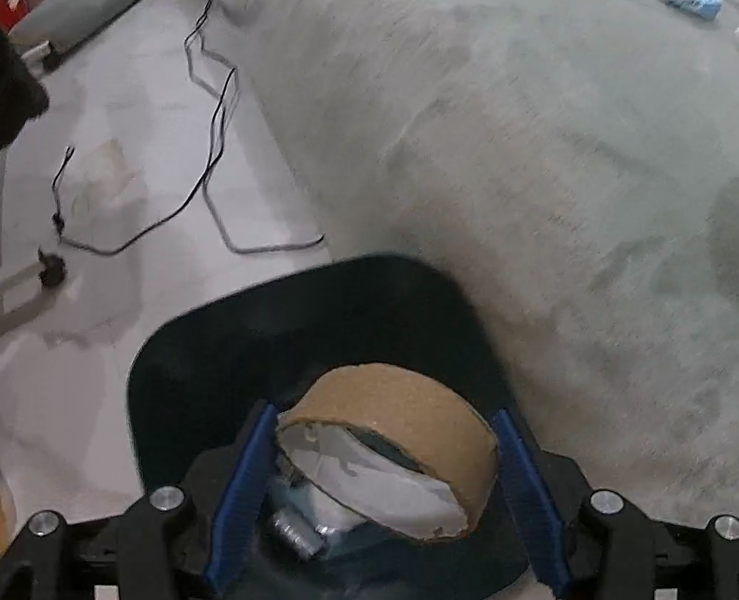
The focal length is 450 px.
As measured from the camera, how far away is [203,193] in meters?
0.640

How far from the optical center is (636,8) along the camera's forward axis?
19.4cm

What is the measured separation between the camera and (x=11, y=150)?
66.8cm

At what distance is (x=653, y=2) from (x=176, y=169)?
67.4 centimetres

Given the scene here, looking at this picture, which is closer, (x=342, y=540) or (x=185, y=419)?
(x=185, y=419)

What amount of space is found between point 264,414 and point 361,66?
252mm

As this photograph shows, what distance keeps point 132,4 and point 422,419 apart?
4.316ft

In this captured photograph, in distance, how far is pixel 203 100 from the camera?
728 millimetres

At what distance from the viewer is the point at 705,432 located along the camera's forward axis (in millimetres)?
129

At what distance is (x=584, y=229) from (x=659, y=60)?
0.110 m

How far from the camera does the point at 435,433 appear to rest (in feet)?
0.312

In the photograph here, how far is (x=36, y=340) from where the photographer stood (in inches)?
20.52

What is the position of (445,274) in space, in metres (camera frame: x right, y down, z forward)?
(0.045, -0.015, 0.264)

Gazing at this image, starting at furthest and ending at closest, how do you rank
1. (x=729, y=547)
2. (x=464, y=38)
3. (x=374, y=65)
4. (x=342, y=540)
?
(x=342, y=540) > (x=374, y=65) > (x=464, y=38) > (x=729, y=547)

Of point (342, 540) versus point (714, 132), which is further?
point (342, 540)

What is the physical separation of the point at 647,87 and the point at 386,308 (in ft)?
0.730

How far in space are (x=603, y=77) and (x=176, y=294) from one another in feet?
1.811

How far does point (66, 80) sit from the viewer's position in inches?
29.93

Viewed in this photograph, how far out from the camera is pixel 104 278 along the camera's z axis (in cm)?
57.0

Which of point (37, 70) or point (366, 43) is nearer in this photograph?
point (366, 43)

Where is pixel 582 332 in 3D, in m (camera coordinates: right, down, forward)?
(0.089, 0.014, 0.174)

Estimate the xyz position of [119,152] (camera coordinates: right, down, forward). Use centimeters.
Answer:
(-44.0, -25.7, 67.1)

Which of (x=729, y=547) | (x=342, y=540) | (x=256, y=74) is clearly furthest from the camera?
(x=256, y=74)
